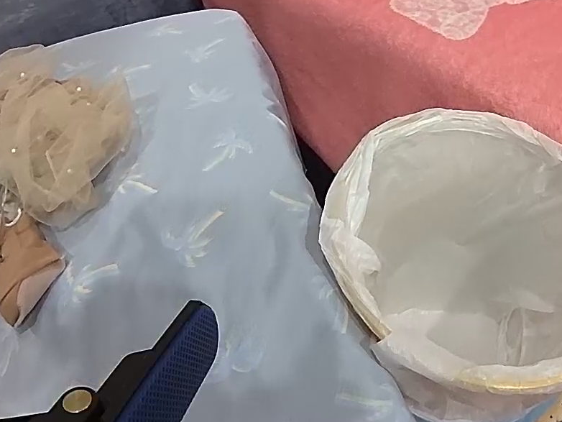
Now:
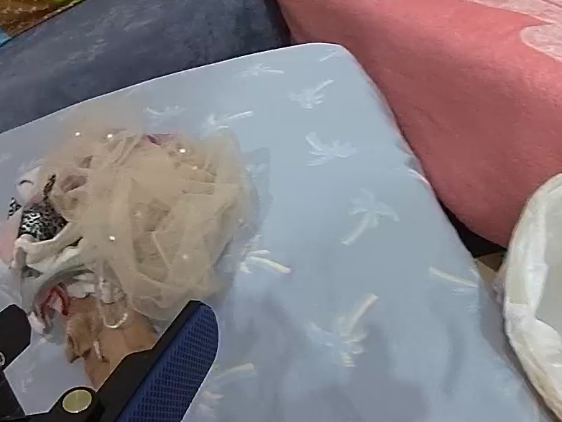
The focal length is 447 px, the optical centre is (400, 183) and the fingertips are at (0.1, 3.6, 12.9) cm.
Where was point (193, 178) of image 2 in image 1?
[86, 111]
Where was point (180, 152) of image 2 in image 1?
[77, 90]
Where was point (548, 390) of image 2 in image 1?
[353, 293]
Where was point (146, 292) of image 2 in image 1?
[37, 199]
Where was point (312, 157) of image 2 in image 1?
[191, 101]
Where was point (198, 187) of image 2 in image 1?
[88, 118]
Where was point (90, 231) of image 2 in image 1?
[0, 153]
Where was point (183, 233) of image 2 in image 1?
[70, 152]
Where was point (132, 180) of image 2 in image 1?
[36, 109]
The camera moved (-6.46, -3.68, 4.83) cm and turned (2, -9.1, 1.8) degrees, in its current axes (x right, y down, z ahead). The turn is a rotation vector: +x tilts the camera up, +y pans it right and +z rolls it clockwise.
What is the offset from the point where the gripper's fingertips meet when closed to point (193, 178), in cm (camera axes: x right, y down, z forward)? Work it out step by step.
In image 1: (86, 111)
Lens distortion: too large to triangulate
Depth by eye ≈ 26.7 cm
Right of the camera ≈ -13.4 cm
Down from the camera ≈ -0.3 cm
Offset = (right, down, depth) − fingertips = (-13.4, -0.3, 26.7) − (0.1, 3.6, 12.9) = (-13.5, -3.9, 13.8) cm
Between the fingers? no
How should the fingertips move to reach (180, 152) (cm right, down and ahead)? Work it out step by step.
In image 1: (77, 90)
Lens distortion: too large to triangulate
Depth by eye ≈ 28.1 cm
Right of the camera ≈ -15.3 cm
Down from the camera ≈ -2.2 cm
Offset = (right, down, depth) − fingertips = (-15.3, -2.2, 28.1) − (0.1, 3.6, 12.9) = (-15.4, -5.8, 15.2) cm
Between the fingers? no
